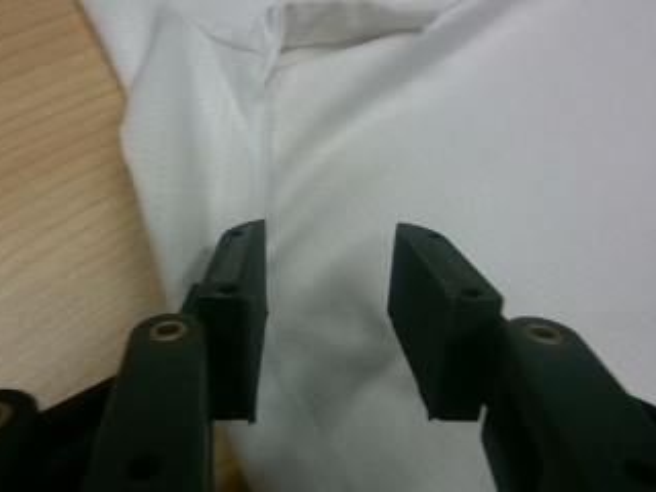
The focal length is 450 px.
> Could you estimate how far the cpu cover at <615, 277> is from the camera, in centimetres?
Not in view.
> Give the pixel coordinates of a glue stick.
Not in view.
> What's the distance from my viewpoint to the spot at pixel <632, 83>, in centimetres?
18.5 cm.
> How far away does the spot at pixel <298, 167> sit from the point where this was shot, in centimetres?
11.8 cm.
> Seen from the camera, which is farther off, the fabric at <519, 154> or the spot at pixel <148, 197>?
The fabric at <519, 154>.
